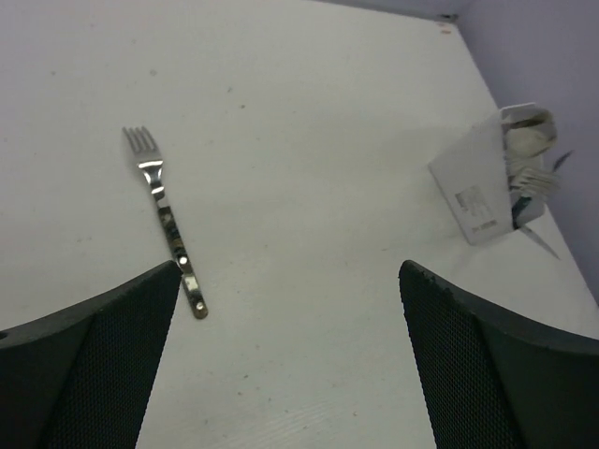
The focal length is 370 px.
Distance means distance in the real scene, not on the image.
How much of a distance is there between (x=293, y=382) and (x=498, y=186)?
351 millimetres

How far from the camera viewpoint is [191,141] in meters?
0.41

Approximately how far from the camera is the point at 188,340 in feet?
1.09

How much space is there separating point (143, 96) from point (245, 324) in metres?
0.27

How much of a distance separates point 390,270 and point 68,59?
1.422 ft

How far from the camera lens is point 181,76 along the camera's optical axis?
432 millimetres

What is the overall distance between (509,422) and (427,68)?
69.5 cm

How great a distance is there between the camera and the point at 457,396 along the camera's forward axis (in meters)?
0.09

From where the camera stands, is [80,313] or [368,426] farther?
[368,426]

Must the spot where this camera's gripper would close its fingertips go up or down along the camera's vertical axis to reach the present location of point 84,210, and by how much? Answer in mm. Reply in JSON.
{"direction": "up", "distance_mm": 40}

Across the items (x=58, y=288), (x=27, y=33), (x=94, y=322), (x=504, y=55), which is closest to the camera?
(x=94, y=322)

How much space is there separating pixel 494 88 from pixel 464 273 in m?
0.47

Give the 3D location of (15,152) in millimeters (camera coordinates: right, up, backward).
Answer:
(-265, 69, -329)

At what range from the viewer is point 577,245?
670mm

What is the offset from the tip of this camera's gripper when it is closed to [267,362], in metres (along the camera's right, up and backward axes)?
(-0.029, -0.108, -0.208)

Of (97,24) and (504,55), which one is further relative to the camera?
(504,55)

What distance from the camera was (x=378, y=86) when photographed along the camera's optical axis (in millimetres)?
580

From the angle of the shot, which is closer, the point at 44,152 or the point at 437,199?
the point at 44,152

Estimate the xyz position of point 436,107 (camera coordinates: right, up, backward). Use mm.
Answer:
(226, 207, -625)

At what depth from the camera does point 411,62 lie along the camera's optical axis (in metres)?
0.64

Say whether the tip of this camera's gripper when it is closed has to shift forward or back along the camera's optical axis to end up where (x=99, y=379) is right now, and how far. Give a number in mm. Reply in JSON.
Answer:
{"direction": "back", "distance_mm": 54}

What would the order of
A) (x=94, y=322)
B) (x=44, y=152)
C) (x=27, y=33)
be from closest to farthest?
(x=94, y=322)
(x=44, y=152)
(x=27, y=33)

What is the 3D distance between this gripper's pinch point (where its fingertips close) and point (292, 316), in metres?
0.25

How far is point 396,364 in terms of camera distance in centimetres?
41.5

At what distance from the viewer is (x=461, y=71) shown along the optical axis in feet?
2.31

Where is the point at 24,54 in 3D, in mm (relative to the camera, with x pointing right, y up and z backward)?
(-283, 174, -364)

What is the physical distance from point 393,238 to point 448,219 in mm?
115
